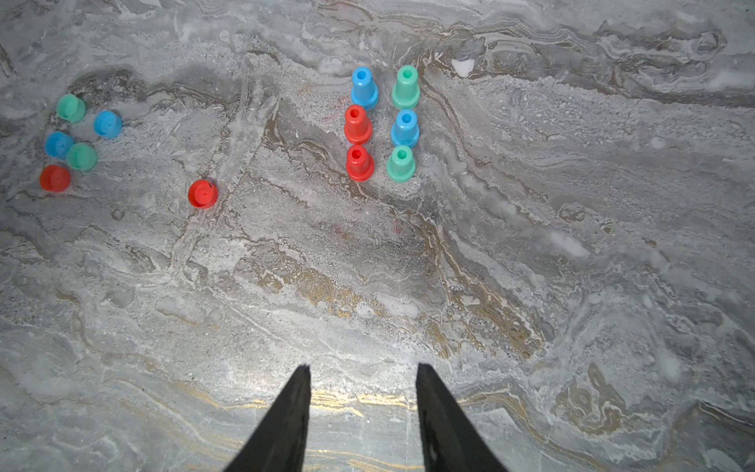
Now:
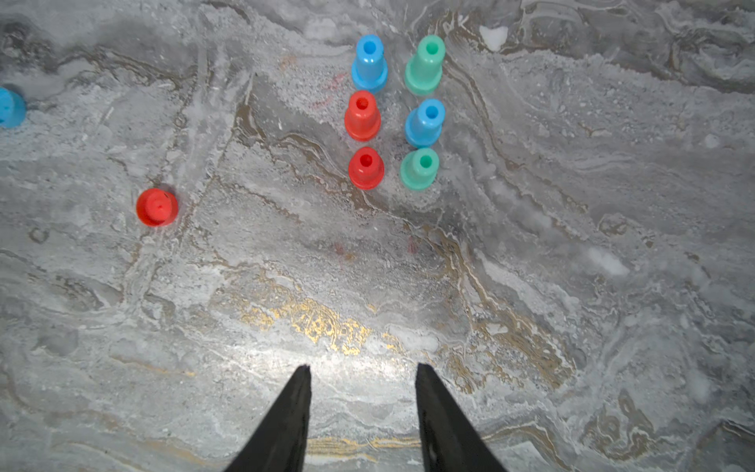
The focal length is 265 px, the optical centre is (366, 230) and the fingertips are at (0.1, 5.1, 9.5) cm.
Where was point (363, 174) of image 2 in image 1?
[355, 165]
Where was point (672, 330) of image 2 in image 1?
[636, 308]
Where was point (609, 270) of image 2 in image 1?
[571, 252]
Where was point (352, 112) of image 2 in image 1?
[348, 121]
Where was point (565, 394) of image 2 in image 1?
[536, 365]
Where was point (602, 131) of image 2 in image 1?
[557, 135]
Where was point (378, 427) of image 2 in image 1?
[365, 384]
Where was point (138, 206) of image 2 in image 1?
[189, 193]
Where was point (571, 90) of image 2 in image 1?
[528, 104]
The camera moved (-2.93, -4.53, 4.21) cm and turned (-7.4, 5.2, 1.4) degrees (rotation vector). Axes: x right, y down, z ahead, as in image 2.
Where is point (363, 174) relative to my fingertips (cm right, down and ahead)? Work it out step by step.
Match in image 1: (355, 165)
Lens distortion: small
With the camera's turn undone = (355, 165) rotated by (7.4, -5.2, -1.4) degrees = (328, 127)
Parallax in y = 127 − 174 = -47 px
Pixels from centre = 127 − 230 = -103 px
Depth = (focal length × move down − pixels from centre × move ahead) / parallax = (265 × (-4.53) − (-103) × 4.21) / (-47) = (-1200.45 − (-433.63)) / (-47) = -766.82 / (-47) = 16.3 cm
Right of the camera ≈ -0.1 cm
Down from the camera ≈ -3.2 cm
Offset = (right, down, depth) − fingertips = (-0.1, -3.2, 16.3) − (0.1, 5.1, 9.5) = (-0.2, -8.3, 6.8) cm
Would closing now pinch that exact spot? no
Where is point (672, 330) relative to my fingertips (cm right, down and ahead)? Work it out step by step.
Match in image 1: (636, 308)
Lens distortion: small
With the camera's turn undone = (636, 308) rotated by (7.4, -5.2, -1.4) degrees = (586, 262)
Parallax in x = 586 − 672 = -86 px
Pixels from centre = 586 − 366 = 220 px
Depth = (focal length × move right − pixels from centre × move ahead) / parallax = (265 × (-2.93) − 220 × 4.21) / (-86) = (-776.45 − 926.2) / (-86) = -1702.65 / (-86) = 19.8 cm
Right of the camera ≈ 22.9 cm
Down from the camera ≈ 7.0 cm
Offset = (right, down, depth) − fingertips = (22.9, 7.0, 19.8) − (0.1, 5.1, 9.5) = (22.8, 1.9, 10.3) cm
Would closing now pinch that exact spot? no
